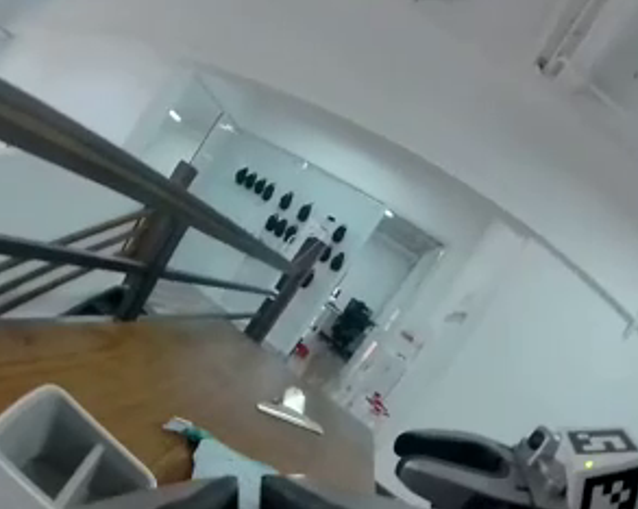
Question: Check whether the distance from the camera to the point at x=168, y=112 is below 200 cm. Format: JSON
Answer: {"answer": false}

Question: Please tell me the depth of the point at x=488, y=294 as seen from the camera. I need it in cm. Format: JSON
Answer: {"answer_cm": 231.6}

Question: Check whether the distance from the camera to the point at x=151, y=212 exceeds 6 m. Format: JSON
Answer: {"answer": false}

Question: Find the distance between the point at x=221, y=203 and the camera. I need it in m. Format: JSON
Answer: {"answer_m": 4.570}

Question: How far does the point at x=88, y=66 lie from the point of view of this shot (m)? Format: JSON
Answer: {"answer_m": 3.215}

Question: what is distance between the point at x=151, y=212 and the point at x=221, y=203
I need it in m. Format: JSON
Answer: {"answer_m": 1.916}

